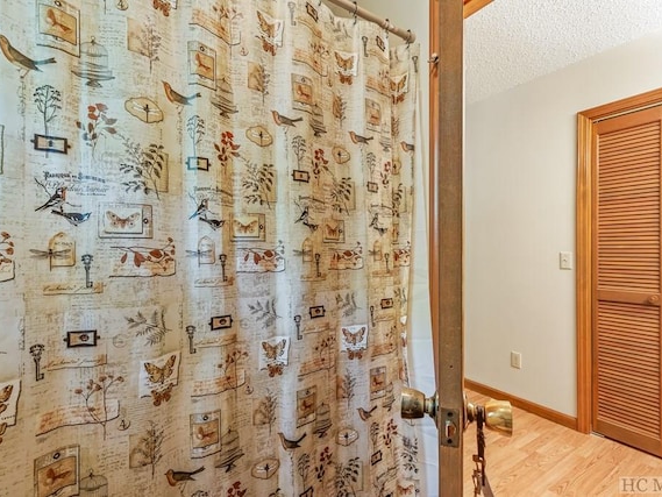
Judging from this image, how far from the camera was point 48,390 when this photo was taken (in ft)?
1.99

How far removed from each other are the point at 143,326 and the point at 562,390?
224cm

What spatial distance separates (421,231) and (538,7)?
119 centimetres

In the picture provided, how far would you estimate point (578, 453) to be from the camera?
167 centimetres

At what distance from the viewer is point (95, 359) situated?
25.5 inches

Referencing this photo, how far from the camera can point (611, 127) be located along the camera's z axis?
5.77 feet

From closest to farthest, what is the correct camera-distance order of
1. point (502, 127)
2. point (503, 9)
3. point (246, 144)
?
point (246, 144) → point (503, 9) → point (502, 127)

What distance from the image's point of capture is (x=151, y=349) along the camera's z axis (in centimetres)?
70

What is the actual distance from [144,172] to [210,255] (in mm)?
230

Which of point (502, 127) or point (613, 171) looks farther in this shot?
point (502, 127)

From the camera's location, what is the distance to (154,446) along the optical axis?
2.32 ft

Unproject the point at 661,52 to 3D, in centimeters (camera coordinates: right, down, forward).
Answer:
(160, -95, 160)

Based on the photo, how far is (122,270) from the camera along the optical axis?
67 cm

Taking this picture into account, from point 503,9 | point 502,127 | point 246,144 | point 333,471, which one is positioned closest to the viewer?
point 246,144

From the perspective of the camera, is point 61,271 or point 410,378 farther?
point 410,378

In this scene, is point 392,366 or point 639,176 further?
point 639,176

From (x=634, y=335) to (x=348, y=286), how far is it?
1663 millimetres

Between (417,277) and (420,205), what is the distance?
0.86 ft

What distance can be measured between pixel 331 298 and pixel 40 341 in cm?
69

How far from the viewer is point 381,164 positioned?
1.11 m

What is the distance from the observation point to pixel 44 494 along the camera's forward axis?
60 cm

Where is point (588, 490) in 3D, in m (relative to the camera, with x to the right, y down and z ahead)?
(1.11, 1.05, 1.42)

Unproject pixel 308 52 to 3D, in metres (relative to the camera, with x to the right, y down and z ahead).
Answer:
(-0.07, -0.57, 0.94)
